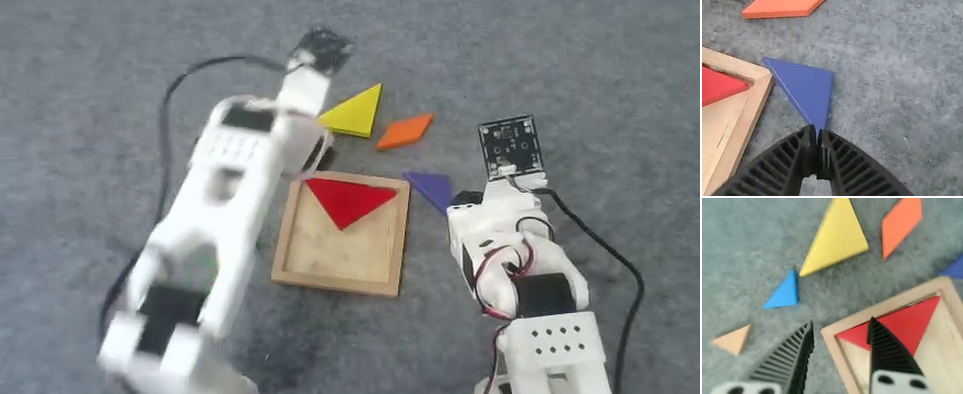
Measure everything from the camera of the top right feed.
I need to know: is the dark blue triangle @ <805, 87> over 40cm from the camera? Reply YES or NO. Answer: NO
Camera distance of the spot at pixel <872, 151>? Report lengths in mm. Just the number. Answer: 212
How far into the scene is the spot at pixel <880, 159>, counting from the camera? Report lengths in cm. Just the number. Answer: 21.0
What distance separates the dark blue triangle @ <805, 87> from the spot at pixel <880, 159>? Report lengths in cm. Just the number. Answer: 6.8
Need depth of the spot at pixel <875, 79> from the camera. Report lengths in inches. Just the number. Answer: 8.9
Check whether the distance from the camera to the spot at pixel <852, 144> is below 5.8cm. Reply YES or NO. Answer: NO
